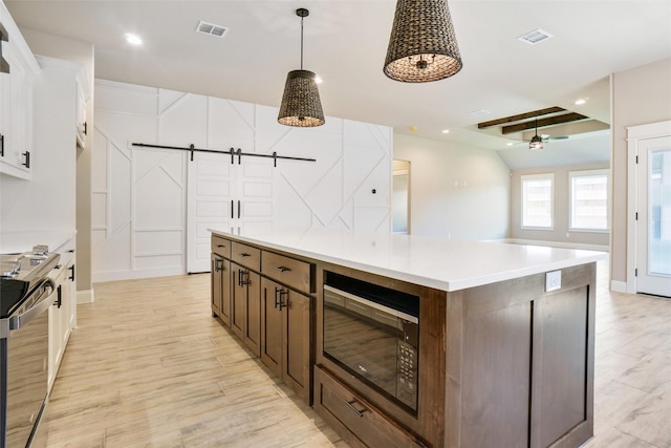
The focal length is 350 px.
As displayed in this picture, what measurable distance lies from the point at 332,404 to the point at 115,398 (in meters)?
1.29

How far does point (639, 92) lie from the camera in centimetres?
446

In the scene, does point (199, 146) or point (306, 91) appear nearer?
point (306, 91)

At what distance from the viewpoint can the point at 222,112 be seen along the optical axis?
5.95 metres

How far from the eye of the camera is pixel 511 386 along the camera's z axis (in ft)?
4.26

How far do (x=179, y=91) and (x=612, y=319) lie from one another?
6.34 metres

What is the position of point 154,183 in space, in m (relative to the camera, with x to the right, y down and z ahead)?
(-2.78, -0.63, 5.43)

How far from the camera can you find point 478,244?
6.55ft

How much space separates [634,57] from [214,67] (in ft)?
16.9

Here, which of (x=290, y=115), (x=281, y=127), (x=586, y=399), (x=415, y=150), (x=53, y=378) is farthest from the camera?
(x=415, y=150)

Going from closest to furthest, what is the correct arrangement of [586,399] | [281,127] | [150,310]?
[586,399]
[150,310]
[281,127]

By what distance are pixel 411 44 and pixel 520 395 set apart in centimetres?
157

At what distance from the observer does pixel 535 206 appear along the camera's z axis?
11000 millimetres

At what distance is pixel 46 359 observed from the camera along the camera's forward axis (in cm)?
164

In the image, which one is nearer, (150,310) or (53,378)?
(53,378)

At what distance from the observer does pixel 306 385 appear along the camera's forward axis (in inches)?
72.6

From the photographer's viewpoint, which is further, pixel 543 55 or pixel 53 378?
pixel 543 55

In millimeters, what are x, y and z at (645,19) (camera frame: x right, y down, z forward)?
(2982, -1968, 3400)

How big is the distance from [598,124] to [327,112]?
5.96 metres

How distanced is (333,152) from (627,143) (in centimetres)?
466

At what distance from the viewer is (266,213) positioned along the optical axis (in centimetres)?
639

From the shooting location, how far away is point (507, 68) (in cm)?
461

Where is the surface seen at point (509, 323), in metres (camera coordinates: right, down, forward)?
(0.63, 0.36, 1.28)
